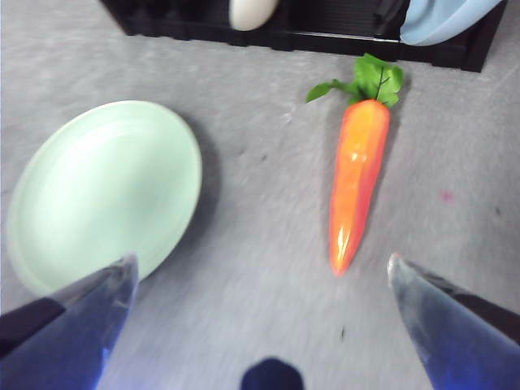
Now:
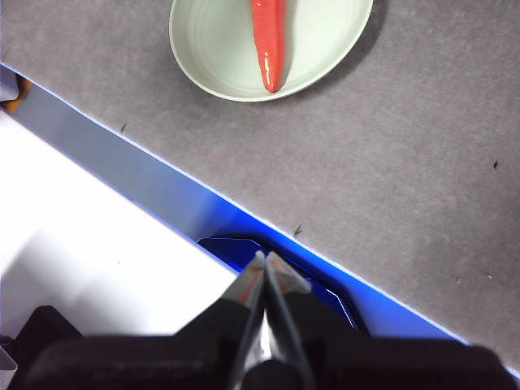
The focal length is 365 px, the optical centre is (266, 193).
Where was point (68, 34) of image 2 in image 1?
out of view
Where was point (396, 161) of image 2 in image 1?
[251, 341]
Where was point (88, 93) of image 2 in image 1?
out of view
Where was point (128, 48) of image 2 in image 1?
out of view
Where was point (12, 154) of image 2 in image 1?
out of view
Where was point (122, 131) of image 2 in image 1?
out of view
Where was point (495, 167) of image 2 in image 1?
[343, 334]
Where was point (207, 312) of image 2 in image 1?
on the gripper
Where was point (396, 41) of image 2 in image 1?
[233, 210]
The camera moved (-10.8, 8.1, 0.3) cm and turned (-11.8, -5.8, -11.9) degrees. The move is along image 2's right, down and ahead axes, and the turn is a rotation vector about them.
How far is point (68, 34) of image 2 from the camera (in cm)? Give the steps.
In image 1: out of view, so can't triangulate
Depth by eye ≈ 43.8 cm
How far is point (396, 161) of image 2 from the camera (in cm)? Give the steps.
In image 1: (251, 341)
Lens distortion: small
Without the rotation = (251, 341) rotated by (11.8, 5.8, 11.9) degrees = (267, 257)
Disparity in x = 267 - 396 = -129 px
Pixels from centre = 267 - 266 = 1 px
Depth = (focal length * move right - pixels from centre * move ahead) / disparity = (365 * (-10.8) - 1 * 0.3) / (-129) = (-3942 - 0.3) / (-129) = -3942.3 / (-129) = 30.6 cm
